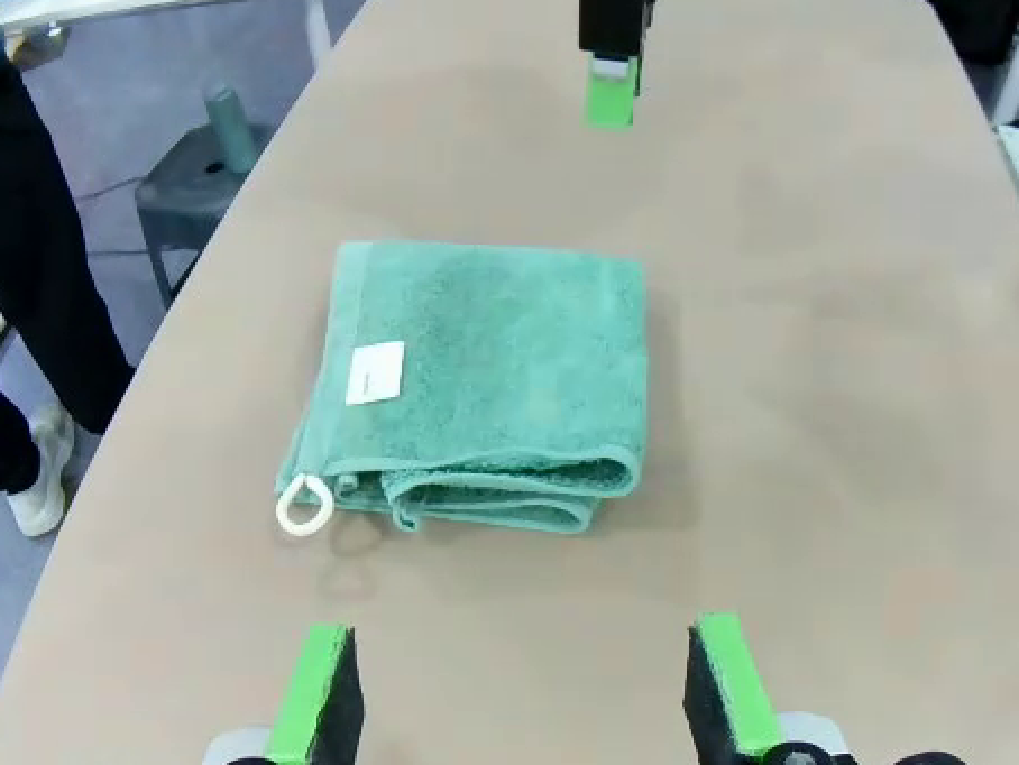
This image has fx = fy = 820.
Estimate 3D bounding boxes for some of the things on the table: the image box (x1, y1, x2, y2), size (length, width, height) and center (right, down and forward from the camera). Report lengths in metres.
green towel: [276, 242, 646, 534], [0.180, 0.168, 0.042], [-0.019, -0.004, 0.432] m

